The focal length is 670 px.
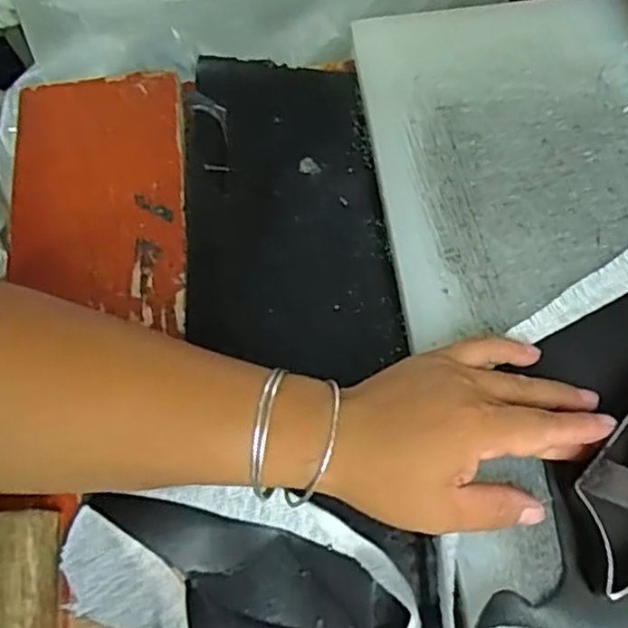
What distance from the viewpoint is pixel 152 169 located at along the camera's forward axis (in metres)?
0.479

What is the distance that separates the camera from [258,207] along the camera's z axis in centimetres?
47.3

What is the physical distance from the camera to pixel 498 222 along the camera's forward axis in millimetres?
423

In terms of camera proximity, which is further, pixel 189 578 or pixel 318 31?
pixel 318 31

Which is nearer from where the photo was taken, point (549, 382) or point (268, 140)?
point (549, 382)

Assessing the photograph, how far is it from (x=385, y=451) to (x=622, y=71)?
1.091ft

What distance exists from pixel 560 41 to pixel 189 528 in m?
0.408

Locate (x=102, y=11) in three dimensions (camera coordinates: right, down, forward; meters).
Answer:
(-0.187, -0.276, 0.624)

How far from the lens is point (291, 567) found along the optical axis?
1.300 feet

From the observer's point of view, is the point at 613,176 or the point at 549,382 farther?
the point at 613,176

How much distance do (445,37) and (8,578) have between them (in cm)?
43.0

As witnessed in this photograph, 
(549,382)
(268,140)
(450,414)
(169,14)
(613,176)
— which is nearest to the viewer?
(450,414)

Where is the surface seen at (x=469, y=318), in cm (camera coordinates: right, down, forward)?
(9.5, 0.2, 40.2)

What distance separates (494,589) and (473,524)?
0.036 metres

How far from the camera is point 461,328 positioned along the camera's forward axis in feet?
1.310

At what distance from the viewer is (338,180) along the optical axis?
48.5cm

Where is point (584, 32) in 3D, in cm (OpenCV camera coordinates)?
(20.5, -21.5, 46.5)

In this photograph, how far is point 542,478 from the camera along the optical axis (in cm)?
36.4

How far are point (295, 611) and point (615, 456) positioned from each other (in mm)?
191

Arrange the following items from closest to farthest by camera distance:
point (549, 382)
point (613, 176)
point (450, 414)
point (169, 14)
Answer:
1. point (450, 414)
2. point (549, 382)
3. point (613, 176)
4. point (169, 14)

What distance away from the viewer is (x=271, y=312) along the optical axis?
451 mm

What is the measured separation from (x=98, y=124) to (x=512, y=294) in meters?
0.312

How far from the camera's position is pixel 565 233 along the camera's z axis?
0.413 metres
